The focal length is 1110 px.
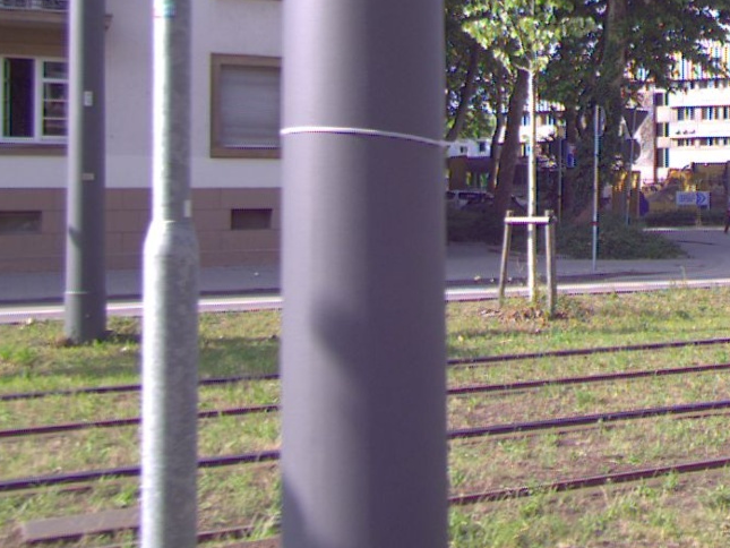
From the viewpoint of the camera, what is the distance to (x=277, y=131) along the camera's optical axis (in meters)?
2.33

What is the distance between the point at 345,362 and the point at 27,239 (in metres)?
13.8

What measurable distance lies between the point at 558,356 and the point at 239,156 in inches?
574

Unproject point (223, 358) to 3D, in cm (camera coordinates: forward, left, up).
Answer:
(1106, 122, -73)

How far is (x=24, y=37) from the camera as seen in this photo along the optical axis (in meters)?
22.8

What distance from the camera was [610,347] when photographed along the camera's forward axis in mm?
10585

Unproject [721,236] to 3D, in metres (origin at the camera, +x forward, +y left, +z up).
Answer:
(30.54, -10.10, 0.94)

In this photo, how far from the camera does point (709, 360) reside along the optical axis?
9573 mm

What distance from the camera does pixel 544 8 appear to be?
1255 cm

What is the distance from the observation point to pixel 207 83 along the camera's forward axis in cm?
2375

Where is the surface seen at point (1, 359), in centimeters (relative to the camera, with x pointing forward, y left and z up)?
(1145, 319, -71)

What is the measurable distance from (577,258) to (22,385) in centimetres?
1417

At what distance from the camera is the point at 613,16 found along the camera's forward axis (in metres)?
25.9

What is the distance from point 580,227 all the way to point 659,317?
1355 centimetres

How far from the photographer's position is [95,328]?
40.1 ft

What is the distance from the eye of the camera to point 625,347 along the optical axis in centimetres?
1065
